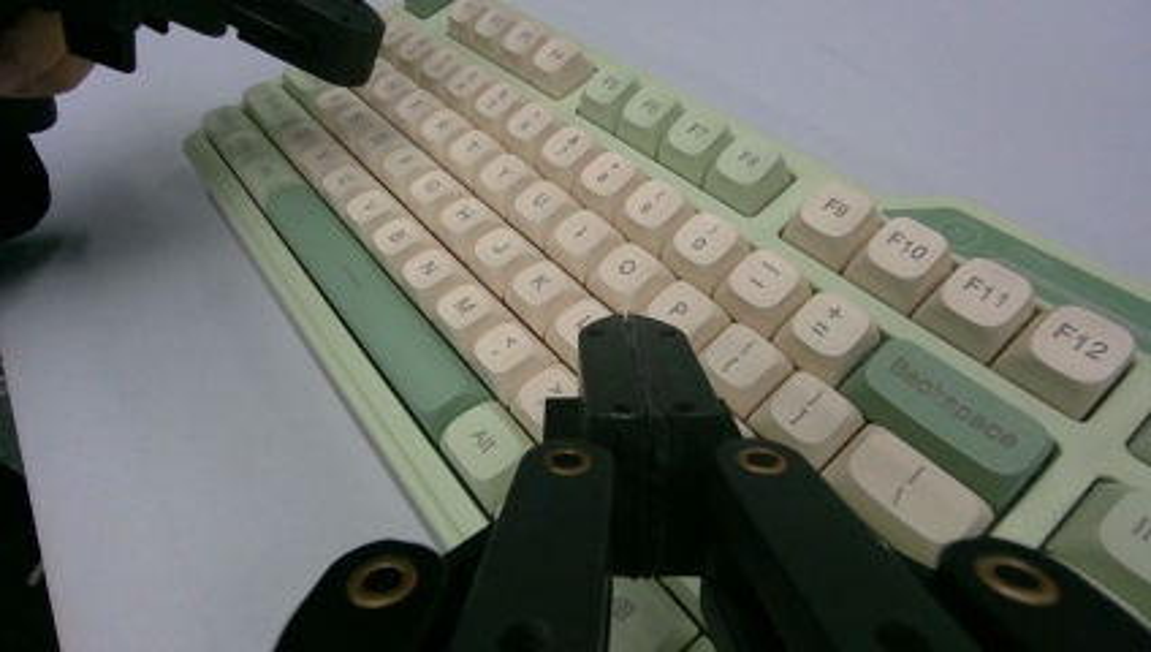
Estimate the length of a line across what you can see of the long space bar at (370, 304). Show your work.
Real size ≈ 1.7 cm
Edge pixels: (346, 324), (395, 285)
Size in pixels = sqrt((395 - 346)^2 + (324 - 285)^2) = 63 px
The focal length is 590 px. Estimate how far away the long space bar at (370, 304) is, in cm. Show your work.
Depth = focal length * real size / size in pixels = 590 * 1.7 / 63 = 15.9 cm
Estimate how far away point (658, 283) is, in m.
0.15
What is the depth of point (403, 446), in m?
0.14
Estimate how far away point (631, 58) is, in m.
0.27
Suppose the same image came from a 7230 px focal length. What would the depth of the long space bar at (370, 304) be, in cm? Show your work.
Depth = focal length * real size / size in pixels = 7230 * 1.7 / 63 = 195.1 cm
